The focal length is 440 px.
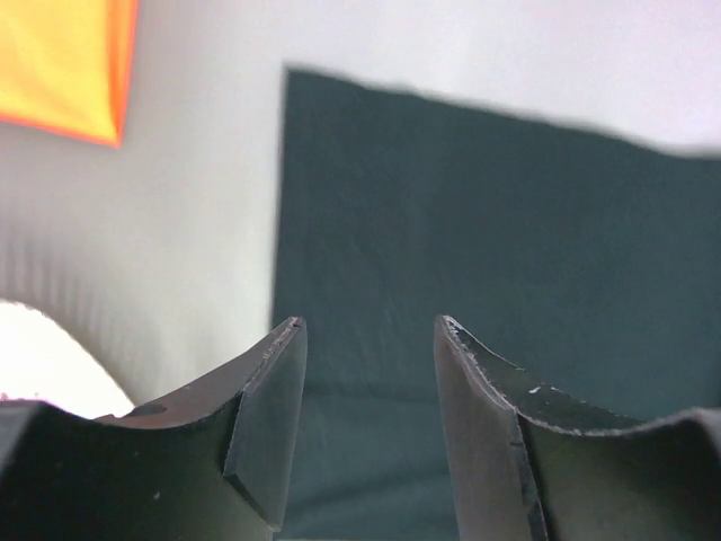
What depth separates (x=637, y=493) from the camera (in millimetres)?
42

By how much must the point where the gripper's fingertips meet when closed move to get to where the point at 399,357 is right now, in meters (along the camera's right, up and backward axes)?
(0.025, -0.049, -0.198)

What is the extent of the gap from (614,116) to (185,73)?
1.077 feet

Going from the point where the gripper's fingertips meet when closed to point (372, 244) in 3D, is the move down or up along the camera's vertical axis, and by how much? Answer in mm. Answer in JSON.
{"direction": "up", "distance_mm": 40}

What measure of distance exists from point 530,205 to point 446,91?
4.30 inches

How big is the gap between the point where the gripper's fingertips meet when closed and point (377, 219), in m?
0.192

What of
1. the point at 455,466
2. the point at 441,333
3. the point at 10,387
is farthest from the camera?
the point at 10,387

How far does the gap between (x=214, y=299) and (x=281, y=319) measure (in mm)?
51

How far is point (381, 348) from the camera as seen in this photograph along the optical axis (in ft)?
1.129

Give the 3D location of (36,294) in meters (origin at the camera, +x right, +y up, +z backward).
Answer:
(-0.231, -0.016, -0.305)

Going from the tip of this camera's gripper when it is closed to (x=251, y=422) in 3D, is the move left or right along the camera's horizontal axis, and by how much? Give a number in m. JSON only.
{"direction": "left", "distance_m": 0.023}

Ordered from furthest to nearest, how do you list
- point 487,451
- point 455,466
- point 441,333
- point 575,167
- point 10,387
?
point 575,167 → point 10,387 → point 441,333 → point 455,466 → point 487,451

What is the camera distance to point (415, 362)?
0.349m

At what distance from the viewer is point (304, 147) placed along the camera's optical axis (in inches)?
12.56

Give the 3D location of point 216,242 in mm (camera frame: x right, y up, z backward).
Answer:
(-108, 21, -319)

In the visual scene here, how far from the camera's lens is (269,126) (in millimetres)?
314

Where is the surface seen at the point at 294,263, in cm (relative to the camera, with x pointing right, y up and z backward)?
(-5.3, 0.6, -32.8)

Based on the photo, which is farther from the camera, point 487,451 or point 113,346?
point 113,346

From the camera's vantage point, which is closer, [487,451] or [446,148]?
[487,451]

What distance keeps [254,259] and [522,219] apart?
209mm

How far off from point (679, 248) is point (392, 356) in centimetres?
26.2

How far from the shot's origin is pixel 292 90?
313 millimetres

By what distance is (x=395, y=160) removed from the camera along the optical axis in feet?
1.078

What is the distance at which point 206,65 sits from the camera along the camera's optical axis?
0.997ft

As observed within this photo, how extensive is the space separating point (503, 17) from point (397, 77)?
9.4 centimetres

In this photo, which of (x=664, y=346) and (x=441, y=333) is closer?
(x=441, y=333)

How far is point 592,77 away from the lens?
1.124 feet
